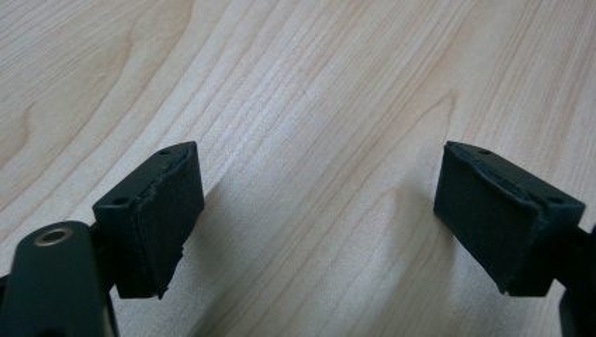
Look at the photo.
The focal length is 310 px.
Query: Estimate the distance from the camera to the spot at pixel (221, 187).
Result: 105 mm
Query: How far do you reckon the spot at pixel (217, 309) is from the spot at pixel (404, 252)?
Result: 60 mm
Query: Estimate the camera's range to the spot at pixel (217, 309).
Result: 89 mm
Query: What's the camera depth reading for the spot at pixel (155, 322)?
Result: 88 mm
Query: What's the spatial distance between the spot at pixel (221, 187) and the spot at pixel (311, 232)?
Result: 34 mm
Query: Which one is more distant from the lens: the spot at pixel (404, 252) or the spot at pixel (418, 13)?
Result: the spot at pixel (418, 13)
